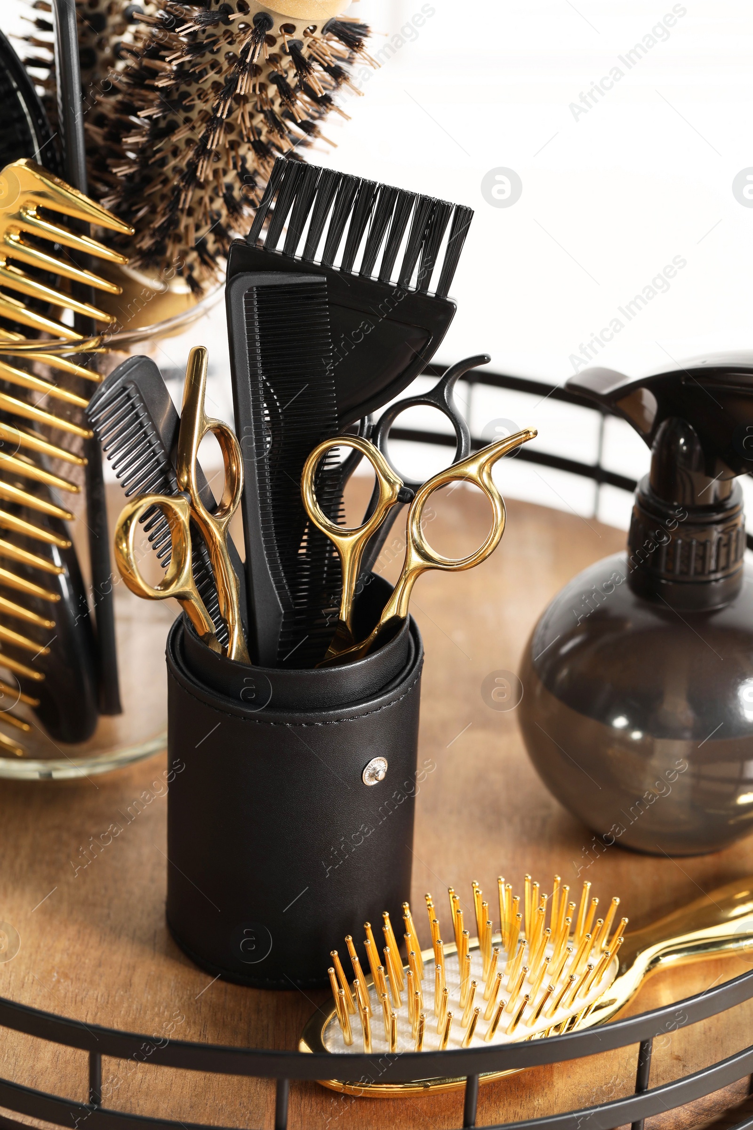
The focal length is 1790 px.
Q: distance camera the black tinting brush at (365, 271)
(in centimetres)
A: 51.6 cm
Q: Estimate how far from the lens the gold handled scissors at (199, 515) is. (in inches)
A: 20.1 in
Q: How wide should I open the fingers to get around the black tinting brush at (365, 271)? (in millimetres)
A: 71 mm
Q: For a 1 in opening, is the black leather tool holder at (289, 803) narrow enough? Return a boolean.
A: False
